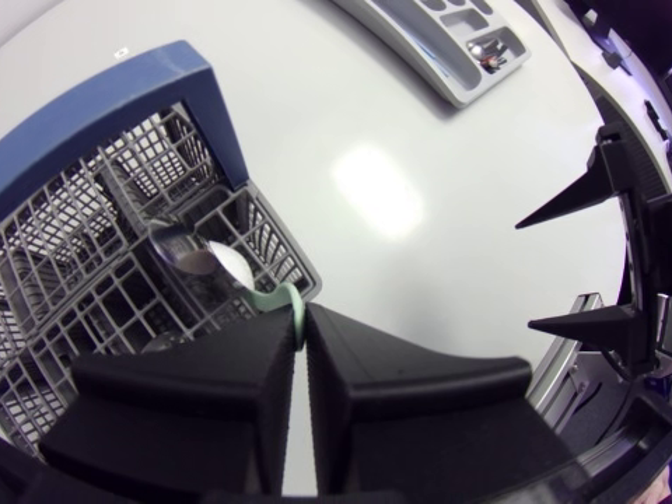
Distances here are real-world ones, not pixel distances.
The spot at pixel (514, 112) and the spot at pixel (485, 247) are 230 mm apart.
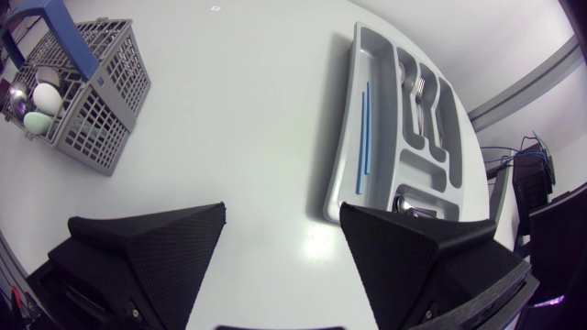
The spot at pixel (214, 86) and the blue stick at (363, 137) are 232 mm apart.
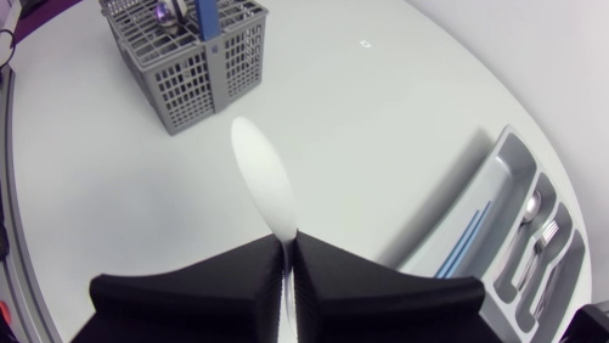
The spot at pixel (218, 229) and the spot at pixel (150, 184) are 97 mm apart.
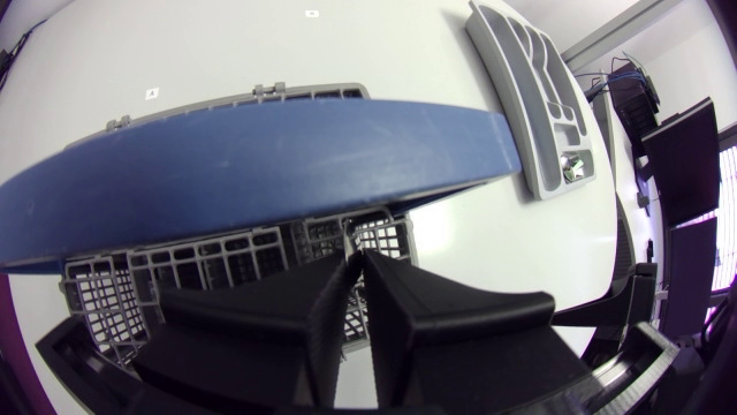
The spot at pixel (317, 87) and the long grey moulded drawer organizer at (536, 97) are 402 mm apart.
